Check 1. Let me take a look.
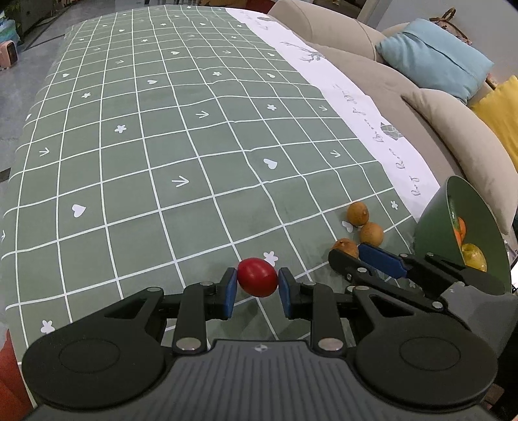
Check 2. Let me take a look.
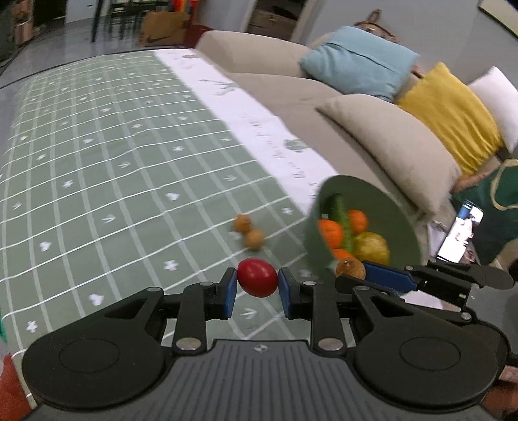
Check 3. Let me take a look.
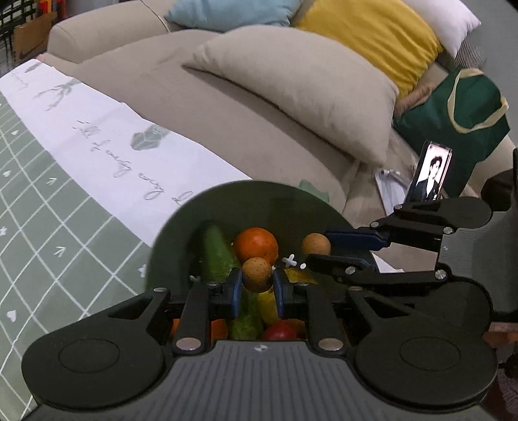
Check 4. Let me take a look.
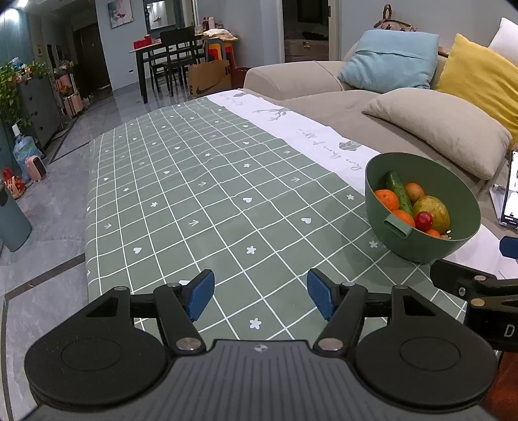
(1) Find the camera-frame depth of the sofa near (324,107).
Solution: 0.719m
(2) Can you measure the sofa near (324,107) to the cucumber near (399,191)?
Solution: 0.514m
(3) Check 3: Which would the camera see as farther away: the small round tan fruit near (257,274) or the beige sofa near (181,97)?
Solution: The beige sofa
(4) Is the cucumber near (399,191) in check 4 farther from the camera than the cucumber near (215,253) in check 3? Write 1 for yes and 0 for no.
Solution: 1
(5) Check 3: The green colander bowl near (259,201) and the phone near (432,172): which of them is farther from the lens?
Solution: The phone
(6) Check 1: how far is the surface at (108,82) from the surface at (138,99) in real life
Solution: 0.080m
